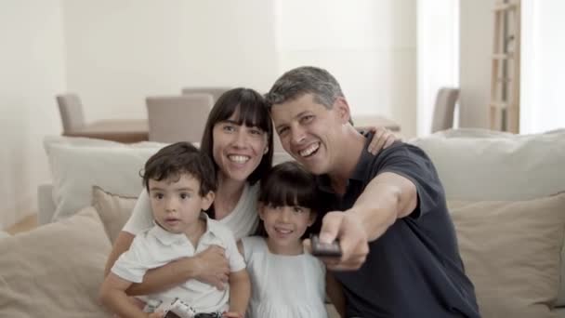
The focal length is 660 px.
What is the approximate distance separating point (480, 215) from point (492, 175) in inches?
6.3

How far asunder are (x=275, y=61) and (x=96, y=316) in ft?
18.4

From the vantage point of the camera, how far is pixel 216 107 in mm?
1939

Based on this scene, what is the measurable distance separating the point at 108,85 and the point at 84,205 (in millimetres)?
5193

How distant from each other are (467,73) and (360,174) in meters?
4.16

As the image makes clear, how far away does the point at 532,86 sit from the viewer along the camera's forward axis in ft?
13.4

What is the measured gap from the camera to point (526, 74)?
4082 millimetres

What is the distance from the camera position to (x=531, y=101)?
412 centimetres

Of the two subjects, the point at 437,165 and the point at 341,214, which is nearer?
the point at 341,214

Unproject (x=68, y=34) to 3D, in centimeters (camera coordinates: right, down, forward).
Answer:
(-230, -133, 712)

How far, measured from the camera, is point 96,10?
716 centimetres

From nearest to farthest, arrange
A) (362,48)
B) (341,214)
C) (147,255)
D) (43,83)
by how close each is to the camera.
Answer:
(341,214) → (147,255) → (43,83) → (362,48)

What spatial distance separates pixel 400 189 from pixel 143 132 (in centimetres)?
416

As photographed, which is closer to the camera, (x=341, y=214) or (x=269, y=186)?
(x=341, y=214)

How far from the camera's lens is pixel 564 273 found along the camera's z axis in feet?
6.70

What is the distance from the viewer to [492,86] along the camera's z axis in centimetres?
469

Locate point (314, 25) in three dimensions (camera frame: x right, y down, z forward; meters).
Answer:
(0.36, -1.51, 7.52)

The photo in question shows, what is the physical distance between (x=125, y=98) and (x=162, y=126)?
2.52m

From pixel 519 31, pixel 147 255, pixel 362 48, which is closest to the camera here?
pixel 147 255

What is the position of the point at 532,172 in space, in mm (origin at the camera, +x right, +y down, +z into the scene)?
(787, 43, 2090)

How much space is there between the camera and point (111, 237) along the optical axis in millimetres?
2199

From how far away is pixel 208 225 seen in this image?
1.84 meters

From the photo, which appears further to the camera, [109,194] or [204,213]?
[109,194]
